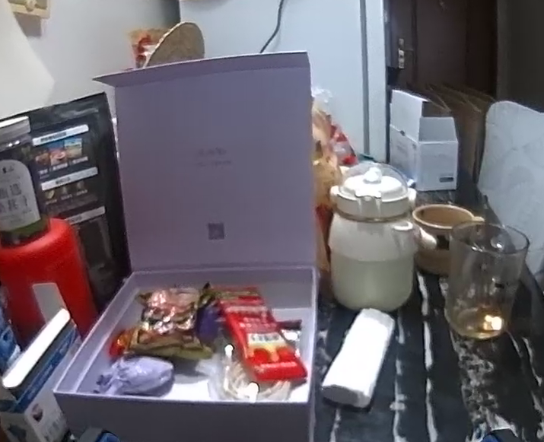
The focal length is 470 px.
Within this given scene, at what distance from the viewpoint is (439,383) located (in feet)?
1.315

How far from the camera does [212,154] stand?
1.662 feet

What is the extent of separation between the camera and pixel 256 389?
38.9 centimetres

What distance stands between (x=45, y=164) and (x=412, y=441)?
0.480 meters

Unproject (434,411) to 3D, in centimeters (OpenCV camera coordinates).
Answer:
(14.3, 16.4, 37.0)

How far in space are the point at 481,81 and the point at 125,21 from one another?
11.010 feet

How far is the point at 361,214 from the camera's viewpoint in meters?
0.477

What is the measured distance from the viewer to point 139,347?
0.419 m

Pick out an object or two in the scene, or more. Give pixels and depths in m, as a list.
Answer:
- white tissue pack (360, 357): 0.419 m
- open lilac box (189, 426): 0.340 m

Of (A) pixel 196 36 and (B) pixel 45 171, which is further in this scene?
(A) pixel 196 36

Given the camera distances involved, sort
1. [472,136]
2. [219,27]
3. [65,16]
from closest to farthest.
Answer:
[65,16], [472,136], [219,27]

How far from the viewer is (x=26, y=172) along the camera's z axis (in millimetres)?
399

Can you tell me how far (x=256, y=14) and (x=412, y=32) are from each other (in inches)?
115.76

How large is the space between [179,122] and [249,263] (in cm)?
17.6

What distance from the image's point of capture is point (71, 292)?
1.454 feet

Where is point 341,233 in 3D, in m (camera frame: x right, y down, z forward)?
(0.074, 0.012, 0.496)

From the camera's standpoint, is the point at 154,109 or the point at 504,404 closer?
the point at 504,404

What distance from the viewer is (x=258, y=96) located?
1.597ft
